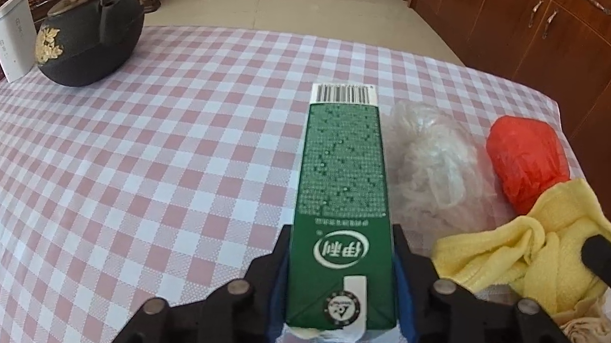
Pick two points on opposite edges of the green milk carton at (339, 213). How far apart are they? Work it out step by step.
True size ≈ 3.6 cm
Edge pixels: (294, 213), (388, 213)
Size in pixels = 388 - 294 = 94 px
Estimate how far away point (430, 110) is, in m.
0.172
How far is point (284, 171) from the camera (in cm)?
18.6
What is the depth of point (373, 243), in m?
0.100
